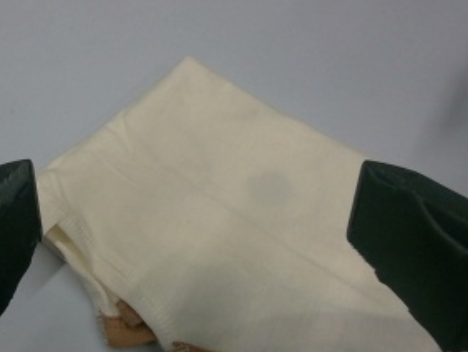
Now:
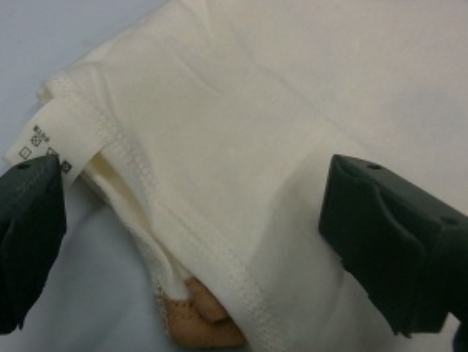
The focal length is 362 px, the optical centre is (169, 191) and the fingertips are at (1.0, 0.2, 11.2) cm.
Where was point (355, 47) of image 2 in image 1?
[223, 148]
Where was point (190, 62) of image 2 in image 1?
[115, 165]
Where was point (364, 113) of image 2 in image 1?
[230, 189]
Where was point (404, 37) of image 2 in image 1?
[252, 141]
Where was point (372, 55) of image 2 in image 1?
[233, 153]
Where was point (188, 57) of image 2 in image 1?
[114, 162]
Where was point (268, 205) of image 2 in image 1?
[169, 250]
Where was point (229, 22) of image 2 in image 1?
[141, 139]
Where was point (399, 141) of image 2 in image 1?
[252, 205]
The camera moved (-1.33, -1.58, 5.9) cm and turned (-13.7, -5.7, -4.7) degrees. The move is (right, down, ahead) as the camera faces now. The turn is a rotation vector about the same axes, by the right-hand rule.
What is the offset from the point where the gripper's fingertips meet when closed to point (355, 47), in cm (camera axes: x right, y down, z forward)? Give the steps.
In image 1: (223, 148)
Lens distortion: small
Corrected for the turn = (223, 148) rotated by (13.7, 5.7, 4.7) degrees = (272, 61)
Parallax in x = 272 - 355 = -83 px
Pixels from centre = 272 - 169 = 103 px
Depth = (focal length * move right - pixels from centre * move ahead) / parallax = (362 * (-1.33) - 103 * 5.9) / (-83) = (-481.46 - 607.7) / (-83) = -1089.16 / (-83) = 13.1 cm
Right of the camera = (x - centre x) * depth / focal length = (355 - 169) * 13.1 / 362 = 6.7 cm
Down from the camera = (y - centre y) * depth / focal length = (47 - 191) * 13.1 / 362 = -5.2 cm
From the fingertips = (right, down, depth) - fingertips = (6.7, -5.2, 13.1) - (1.0, 0.2, 11.2) = (5.7, -5.4, 1.9) cm
Would closing now pinch that exact spot? no
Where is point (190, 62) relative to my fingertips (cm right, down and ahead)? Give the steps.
In image 1: (115, 165)
Lens distortion: small
Corrected for the turn = (115, 165) rotated by (13.7, 5.7, 4.7) degrees = (156, 72)
Parallax in x = 156 - 190 = -34 px
Pixels from centre = 156 - 169 = -13 px
Depth = (focal length * move right - pixels from centre * move ahead) / parallax = (362 * (-1.33) - (-13) * 5.9) / (-34) = (-481.46 - (-76.7)) / (-34) = -404.76 / (-34) = 11.9 cm
Right of the camera = (x - centre x) * depth / focal length = (190 - 169) * 11.9 / 362 = 0.7 cm
Down from the camera = (y - centre y) * depth / focal length = (62 - 191) * 11.9 / 362 = -4.2 cm
From the fingertips = (right, down, depth) - fingertips = (0.7, -4.2, 11.9) - (1.0, 0.2, 11.2) = (-0.3, -4.4, 0.7) cm
Would closing now pinch that exact spot? no
